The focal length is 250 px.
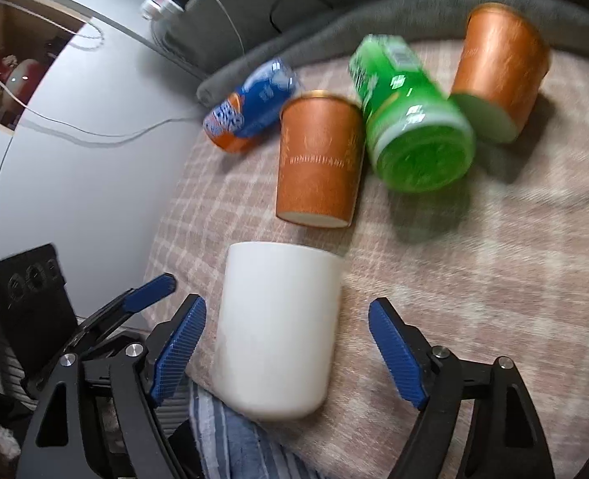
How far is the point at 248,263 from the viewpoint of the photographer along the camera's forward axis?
0.127 meters

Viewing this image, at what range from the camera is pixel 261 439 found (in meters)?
0.195

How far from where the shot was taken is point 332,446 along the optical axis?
127 millimetres

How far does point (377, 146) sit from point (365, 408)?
0.499 feet

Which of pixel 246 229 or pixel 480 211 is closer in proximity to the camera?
pixel 480 211

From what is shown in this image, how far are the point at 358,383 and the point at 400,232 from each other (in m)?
0.099

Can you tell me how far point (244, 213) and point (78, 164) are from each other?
395 mm

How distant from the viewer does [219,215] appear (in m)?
0.293

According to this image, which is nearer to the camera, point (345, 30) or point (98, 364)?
point (98, 364)

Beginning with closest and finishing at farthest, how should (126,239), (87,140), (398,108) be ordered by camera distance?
(398,108)
(87,140)
(126,239)

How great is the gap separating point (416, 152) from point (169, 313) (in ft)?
1.096

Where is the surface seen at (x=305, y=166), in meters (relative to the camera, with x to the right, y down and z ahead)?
(0.007, -0.045, 0.151)

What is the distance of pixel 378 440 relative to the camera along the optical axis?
112 mm

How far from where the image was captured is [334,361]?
0.152m

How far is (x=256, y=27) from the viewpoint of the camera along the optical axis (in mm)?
287

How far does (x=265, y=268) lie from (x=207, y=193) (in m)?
0.246

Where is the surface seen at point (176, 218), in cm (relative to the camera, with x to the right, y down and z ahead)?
(-19.2, -3.4, 38.0)

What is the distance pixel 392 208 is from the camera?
163mm

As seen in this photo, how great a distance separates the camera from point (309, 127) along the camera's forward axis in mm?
152

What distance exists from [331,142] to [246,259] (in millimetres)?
88

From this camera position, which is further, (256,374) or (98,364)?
(256,374)

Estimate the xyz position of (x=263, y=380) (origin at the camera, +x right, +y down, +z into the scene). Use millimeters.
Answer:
(-14, 69, 109)

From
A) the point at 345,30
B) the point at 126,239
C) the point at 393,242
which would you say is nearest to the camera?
the point at 393,242
